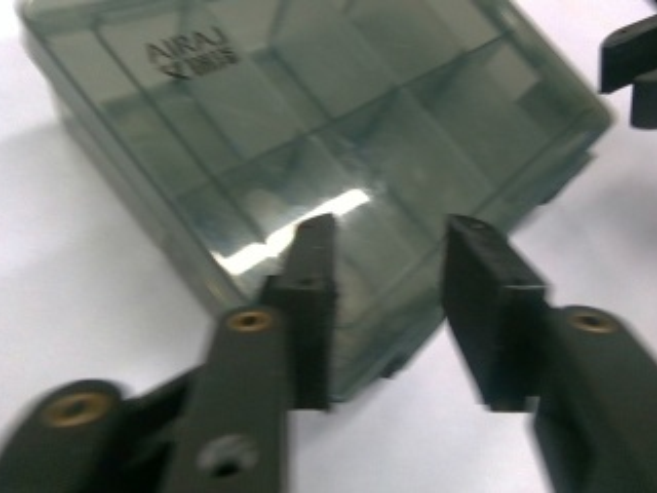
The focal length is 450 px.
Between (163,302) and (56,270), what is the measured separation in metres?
0.032

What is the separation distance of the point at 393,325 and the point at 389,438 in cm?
4.8

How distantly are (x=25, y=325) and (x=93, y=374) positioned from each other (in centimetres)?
2.3

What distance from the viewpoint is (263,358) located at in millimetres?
64

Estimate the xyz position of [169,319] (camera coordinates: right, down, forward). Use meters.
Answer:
(-0.050, 0.023, 0.143)

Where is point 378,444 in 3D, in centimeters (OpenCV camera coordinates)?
(1.7, 6.7, 15.0)

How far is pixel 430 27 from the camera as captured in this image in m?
0.198

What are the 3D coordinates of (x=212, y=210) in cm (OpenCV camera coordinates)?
(-3.1, -1.0, 12.1)

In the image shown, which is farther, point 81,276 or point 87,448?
point 81,276

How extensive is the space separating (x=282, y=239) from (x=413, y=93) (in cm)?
9.4

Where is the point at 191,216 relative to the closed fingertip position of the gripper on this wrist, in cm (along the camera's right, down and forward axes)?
(-5.0, -1.0, 0.6)

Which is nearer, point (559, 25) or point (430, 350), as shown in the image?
point (430, 350)

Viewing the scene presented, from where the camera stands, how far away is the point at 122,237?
5.84 inches

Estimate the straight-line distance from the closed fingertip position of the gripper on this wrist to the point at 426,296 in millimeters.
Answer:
34

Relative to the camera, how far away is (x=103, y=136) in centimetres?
12.2

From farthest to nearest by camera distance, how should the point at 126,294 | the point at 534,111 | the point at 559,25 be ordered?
1. the point at 559,25
2. the point at 534,111
3. the point at 126,294

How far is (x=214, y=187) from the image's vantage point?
125 mm

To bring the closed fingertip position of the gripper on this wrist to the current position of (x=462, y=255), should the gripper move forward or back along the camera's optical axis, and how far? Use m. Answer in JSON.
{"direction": "back", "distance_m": 0.019}

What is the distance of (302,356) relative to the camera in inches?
3.08

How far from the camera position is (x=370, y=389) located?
15.7cm

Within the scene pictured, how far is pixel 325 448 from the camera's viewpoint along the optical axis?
0.144m

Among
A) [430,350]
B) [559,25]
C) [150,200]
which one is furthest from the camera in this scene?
[559,25]

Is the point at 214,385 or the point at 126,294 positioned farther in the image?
the point at 126,294

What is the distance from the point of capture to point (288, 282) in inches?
3.11

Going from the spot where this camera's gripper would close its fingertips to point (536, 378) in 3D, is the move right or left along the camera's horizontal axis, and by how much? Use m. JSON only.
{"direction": "right", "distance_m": 0.022}

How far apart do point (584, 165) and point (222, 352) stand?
0.635ft

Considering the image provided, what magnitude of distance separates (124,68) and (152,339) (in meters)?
0.081
